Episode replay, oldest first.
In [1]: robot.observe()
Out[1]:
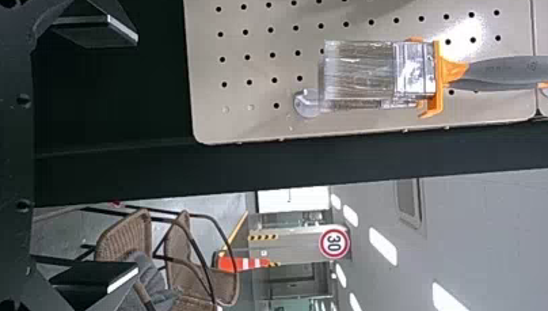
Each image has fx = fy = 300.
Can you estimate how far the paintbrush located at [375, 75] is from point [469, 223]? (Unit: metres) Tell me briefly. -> Around 2.7 m.
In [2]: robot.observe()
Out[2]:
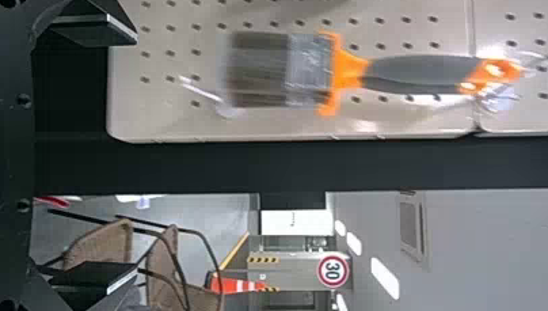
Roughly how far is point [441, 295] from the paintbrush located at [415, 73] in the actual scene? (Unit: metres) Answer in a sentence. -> I'd say 3.1 m.
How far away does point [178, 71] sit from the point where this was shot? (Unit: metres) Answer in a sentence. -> That's 0.3 m.
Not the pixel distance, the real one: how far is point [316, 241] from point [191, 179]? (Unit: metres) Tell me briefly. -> Looks like 6.3 m.
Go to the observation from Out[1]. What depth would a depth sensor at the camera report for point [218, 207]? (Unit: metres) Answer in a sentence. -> The depth is 4.8 m.
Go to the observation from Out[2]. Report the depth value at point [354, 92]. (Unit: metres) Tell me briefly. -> Depth: 0.3 m.
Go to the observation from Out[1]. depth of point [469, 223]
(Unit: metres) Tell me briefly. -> About 2.4 m from the camera.
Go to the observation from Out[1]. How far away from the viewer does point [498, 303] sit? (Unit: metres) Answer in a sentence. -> It's roughly 2.1 m from the lens.
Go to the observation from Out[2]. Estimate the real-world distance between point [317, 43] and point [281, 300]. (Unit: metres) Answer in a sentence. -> My estimate is 6.9 m.
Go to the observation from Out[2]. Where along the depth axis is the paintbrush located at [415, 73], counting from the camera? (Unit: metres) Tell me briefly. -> Looks like 0.2 m.
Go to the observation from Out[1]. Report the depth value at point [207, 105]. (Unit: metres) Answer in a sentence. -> I'd estimate 0.3 m.
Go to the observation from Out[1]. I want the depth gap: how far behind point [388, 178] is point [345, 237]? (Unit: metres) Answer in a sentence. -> Point [345, 237] is 4.3 m farther back.
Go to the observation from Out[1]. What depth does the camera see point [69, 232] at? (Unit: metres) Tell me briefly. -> 1.6 m or so.
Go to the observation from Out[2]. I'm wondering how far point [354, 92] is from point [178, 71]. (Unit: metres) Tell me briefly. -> Roughly 0.2 m in a straight line.
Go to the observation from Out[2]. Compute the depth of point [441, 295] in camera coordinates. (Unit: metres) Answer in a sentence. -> It's roughly 2.7 m from the lens.
